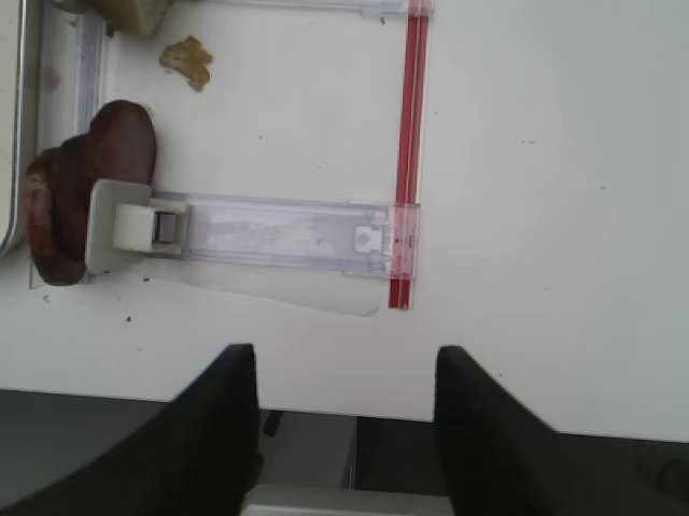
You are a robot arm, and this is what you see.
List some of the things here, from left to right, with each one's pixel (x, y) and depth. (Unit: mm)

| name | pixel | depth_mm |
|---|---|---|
| metal tray | [20, 24] | 248 |
| brown sausage | [120, 143] | 225 |
| white plastic clip | [125, 224] | 225 |
| brown food crumb | [188, 57] | 266 |
| clear plastic rail | [347, 238] | 268 |
| red strip | [418, 26] | 263 |

